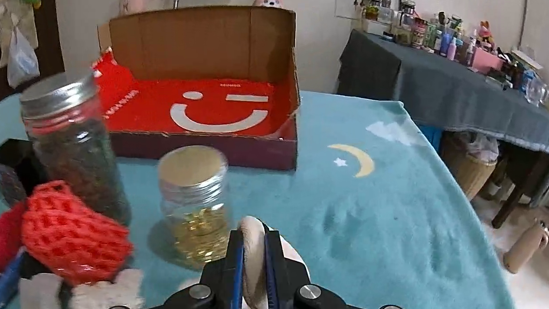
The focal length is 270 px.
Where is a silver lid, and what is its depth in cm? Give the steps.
Position in the image: (190, 173)
Endpoints: (158, 176), (226, 172)
Span in pixels = sqrt((226 - 158)^2 + (176 - 172)^2) = 68 px
True span ≈ 3.7 cm
Depth = focal length * true span / span in pixels = 270 * 3.7 / 68 = 14.7 cm
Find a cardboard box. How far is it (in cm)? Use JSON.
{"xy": [219, 41], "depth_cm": 43.1}
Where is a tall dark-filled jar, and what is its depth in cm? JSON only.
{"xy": [60, 108], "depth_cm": 12.2}
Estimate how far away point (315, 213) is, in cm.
22.6
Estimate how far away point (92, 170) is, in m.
0.16
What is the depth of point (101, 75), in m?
0.42
